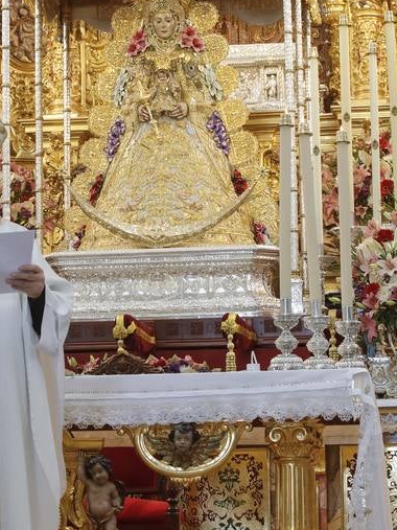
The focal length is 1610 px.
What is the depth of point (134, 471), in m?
7.008
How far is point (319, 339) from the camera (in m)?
5.898
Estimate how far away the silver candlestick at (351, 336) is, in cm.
605.5
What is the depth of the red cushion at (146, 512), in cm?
646.9
